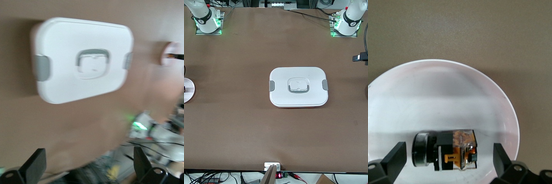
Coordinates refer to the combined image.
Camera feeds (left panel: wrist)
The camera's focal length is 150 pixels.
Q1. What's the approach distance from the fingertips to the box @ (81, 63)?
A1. around 27.9 cm

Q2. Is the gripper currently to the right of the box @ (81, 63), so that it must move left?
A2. yes

